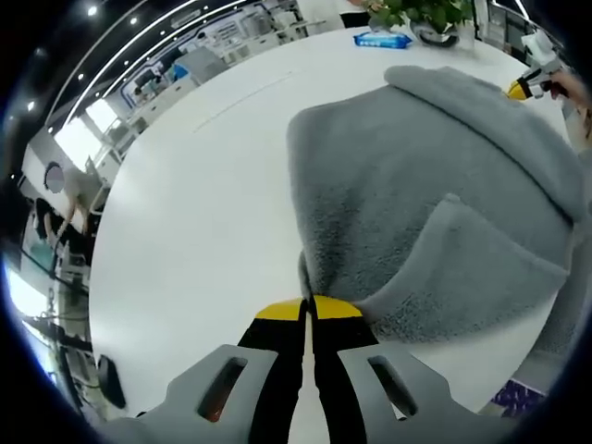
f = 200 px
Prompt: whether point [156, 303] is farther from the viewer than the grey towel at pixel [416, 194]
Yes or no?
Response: yes

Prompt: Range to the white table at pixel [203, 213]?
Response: 20 cm

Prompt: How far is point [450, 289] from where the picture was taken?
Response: 9 cm

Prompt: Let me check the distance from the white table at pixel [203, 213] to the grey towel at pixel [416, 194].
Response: 21 cm

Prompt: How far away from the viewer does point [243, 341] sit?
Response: 6 cm

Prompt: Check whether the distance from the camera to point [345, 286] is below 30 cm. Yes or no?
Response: yes

